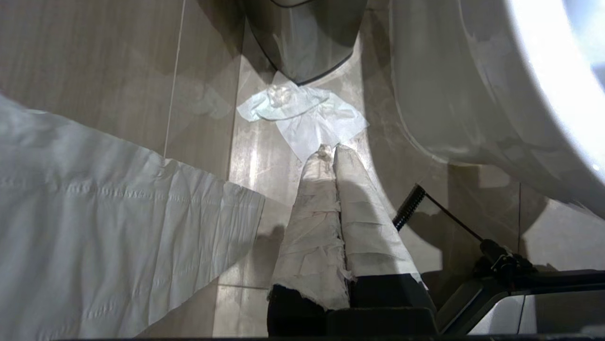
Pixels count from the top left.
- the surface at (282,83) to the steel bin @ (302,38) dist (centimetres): 16.7
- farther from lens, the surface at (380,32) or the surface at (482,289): surface at (380,32)
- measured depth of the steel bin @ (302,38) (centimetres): 50.2
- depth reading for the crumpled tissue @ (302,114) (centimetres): 66.7
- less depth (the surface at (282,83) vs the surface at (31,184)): surface at (31,184)
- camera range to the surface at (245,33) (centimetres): 69.9
